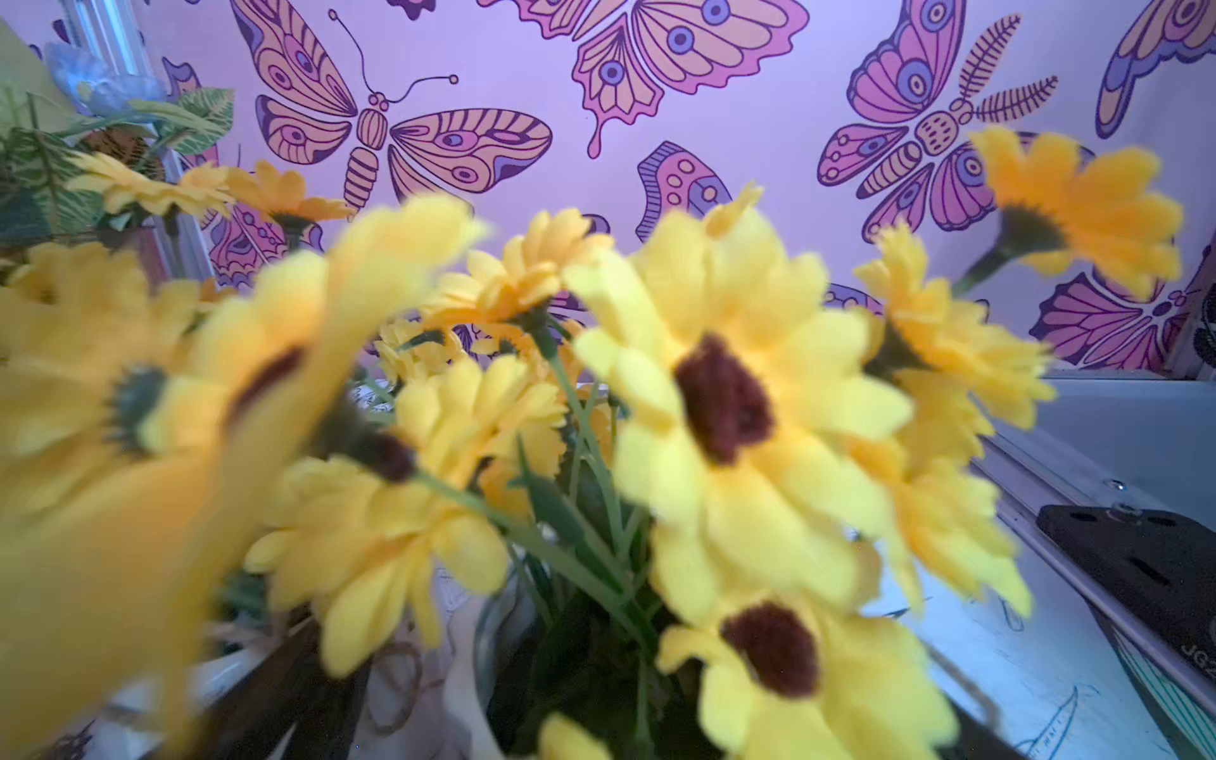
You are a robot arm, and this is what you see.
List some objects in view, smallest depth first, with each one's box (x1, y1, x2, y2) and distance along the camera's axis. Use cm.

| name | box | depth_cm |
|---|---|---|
| yellow artificial flower | [65, 153, 234, 217] | 12.6 |
| yellow artificial flower | [227, 160, 355, 230] | 14.1 |
| butterfly print curtain | [130, 0, 1216, 370] | 36.4 |

